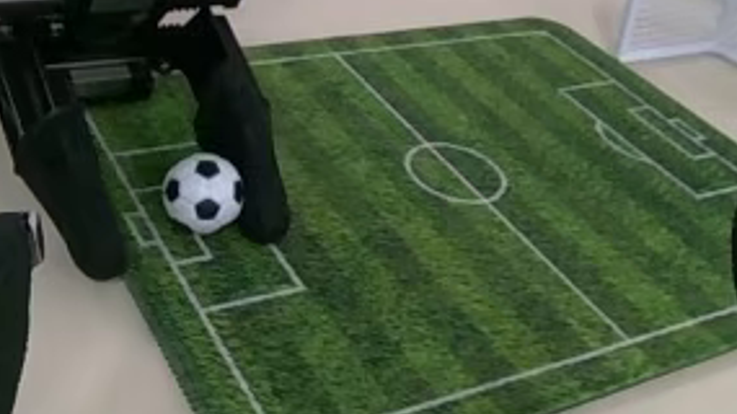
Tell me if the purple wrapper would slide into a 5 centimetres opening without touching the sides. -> No purple wrapper visible
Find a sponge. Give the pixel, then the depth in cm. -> Sponge not visible
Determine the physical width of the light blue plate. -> Not in the image
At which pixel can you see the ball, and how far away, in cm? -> (200, 192), 29 centimetres
